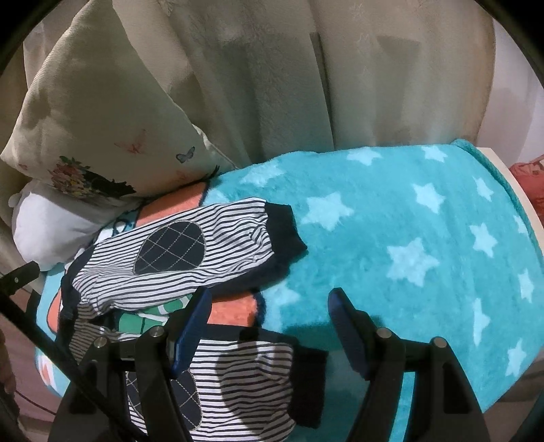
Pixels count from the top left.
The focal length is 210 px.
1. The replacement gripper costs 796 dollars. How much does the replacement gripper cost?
The replacement gripper costs 796 dollars.
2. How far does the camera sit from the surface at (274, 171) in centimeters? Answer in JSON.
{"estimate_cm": 28.3}
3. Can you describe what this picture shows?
A robot gripper's black fingers reach toward a crumpled black-and-white striped garment on a turquoise, star-patterned cover, with pillows and a pale cushioned back behind it.
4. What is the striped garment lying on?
The star-patterned turquoise cover
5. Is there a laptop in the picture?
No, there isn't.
